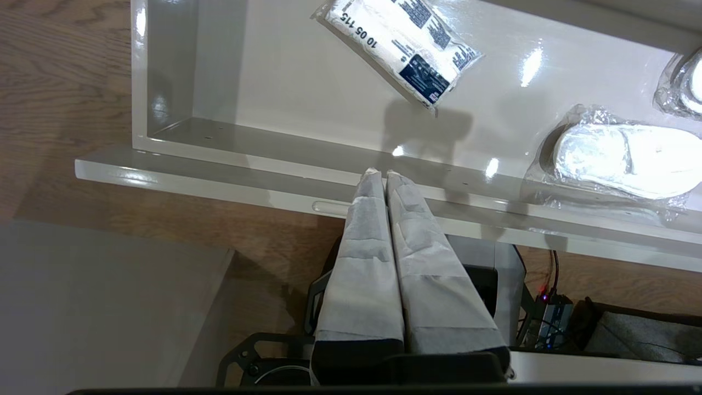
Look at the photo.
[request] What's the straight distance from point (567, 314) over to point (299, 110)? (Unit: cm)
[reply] 113.8 cm
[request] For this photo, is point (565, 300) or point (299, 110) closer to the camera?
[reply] Point (299, 110)
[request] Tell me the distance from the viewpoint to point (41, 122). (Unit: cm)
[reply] 89.0 cm
